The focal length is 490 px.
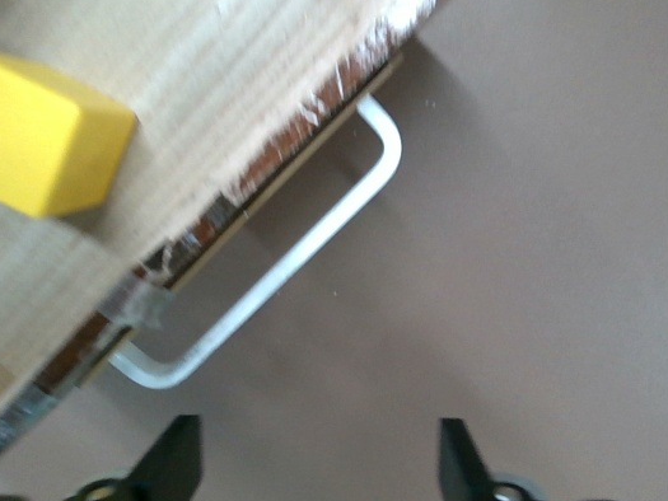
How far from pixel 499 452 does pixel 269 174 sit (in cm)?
31.6

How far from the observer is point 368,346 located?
14.76 inches

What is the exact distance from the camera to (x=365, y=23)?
178 mm

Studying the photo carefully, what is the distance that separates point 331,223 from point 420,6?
92 mm

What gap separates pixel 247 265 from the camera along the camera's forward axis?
0.371m

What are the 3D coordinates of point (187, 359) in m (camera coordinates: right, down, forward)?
(-0.069, 0.051, 0.234)

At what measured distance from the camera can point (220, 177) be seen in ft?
0.621

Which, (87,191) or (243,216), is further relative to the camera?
(87,191)

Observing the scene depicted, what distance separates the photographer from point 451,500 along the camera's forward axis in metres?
0.133

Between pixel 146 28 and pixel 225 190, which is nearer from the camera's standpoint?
pixel 225 190

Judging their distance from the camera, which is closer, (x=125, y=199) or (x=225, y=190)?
(x=225, y=190)

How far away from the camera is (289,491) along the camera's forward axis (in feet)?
1.324

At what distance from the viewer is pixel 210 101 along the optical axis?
233mm

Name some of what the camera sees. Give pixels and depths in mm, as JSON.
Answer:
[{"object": "block", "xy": [34, 132], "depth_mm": 191}, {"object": "handle", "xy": [284, 272], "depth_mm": 220}]

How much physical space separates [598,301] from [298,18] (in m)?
0.285

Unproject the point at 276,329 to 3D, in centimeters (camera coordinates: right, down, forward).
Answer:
(-4.4, 6.1, 37.9)

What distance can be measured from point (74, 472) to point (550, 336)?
0.402m

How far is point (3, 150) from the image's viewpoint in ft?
0.634
